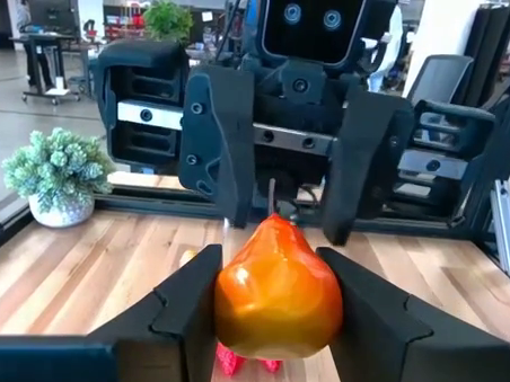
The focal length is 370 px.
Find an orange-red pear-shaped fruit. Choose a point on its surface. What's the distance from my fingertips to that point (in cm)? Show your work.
Where the fingertips would meet: pixel (269, 269), depth ≈ 11.0 cm
Orange-red pear-shaped fruit: pixel (277, 293), depth ≈ 8.2 cm
Forward = object depth - fingertip depth = 8.2 - 11.0 = -2.8 cm
Right of the fingertips ≈ -0.1 cm
Down from the fingertips ≈ 0.1 cm
Straight-line distance = √(forward² + right² + down²) = √((-2.8)² + (-0.1)² + 0.1²) = 2.8 cm
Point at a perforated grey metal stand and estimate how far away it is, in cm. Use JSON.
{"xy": [500, 196], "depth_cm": 57.2}
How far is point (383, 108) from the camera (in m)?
0.160
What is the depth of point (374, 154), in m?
0.150
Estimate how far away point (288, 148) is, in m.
0.178
